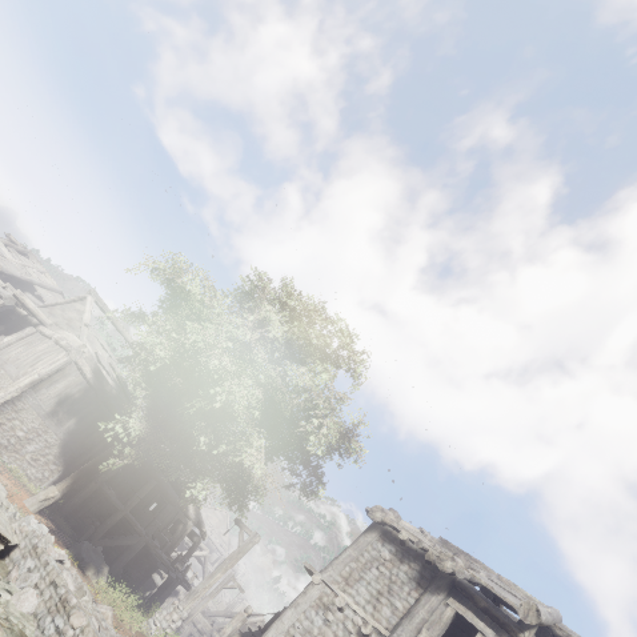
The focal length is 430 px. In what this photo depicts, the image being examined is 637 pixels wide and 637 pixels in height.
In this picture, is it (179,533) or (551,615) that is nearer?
(551,615)

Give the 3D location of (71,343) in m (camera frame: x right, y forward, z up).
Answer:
(-11.86, 19.56, -1.26)

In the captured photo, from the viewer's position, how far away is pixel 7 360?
1923 centimetres

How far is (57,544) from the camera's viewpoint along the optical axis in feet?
45.3

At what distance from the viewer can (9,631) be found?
6.58 m

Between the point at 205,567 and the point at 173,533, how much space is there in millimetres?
18255

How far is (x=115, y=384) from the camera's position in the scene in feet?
70.4

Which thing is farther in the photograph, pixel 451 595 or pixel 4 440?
pixel 4 440

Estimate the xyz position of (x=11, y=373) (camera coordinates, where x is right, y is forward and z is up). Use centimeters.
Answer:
(-1374, 1800, -254)

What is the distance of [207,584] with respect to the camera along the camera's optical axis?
14773 millimetres

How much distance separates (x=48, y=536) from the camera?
11.0m

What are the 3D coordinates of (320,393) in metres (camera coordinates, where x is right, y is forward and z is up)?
(0.01, 14.91, -2.72)

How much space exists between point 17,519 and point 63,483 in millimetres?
3544

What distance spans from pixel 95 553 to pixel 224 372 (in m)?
10.2

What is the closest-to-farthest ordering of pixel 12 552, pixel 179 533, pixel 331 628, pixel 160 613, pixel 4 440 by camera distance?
1. pixel 12 552
2. pixel 331 628
3. pixel 160 613
4. pixel 4 440
5. pixel 179 533

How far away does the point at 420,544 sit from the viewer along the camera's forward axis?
13084 mm

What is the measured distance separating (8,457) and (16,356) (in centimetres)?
478

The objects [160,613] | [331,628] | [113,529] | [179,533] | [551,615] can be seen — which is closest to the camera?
[331,628]

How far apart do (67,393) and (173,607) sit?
10.5m

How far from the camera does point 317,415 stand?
1414cm

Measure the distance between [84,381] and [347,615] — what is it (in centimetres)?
1519

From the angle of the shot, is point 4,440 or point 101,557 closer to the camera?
point 101,557

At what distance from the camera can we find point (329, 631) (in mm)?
11797
